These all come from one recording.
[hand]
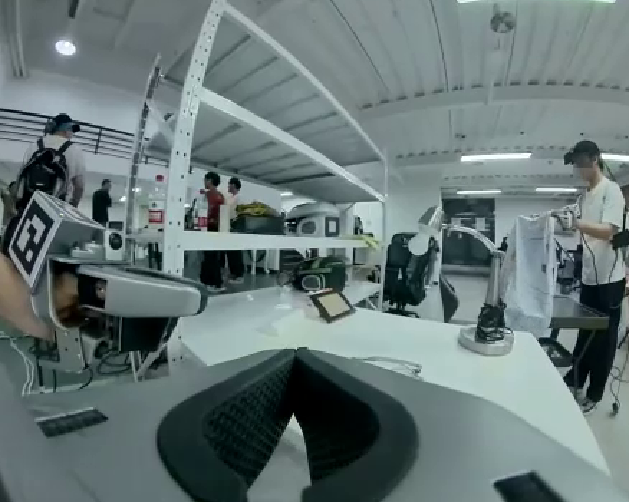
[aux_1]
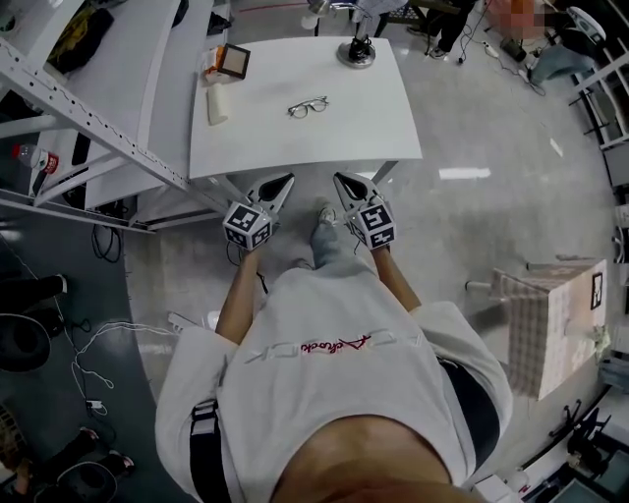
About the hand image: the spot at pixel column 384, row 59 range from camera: 176.7cm
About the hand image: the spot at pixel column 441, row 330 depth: 60.3cm
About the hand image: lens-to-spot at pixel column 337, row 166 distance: 117.3cm
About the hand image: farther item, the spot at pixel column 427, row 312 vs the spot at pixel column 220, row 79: The spot at pixel column 427, row 312
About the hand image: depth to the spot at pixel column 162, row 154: 87.2cm
